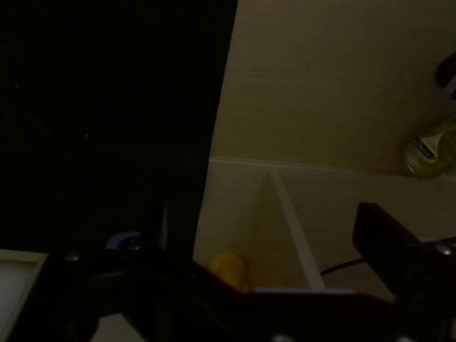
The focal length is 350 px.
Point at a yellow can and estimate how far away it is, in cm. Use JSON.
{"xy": [441, 149], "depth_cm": 50.7}
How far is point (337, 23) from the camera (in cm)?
46.6
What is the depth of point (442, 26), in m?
0.466
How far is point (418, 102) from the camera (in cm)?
51.8
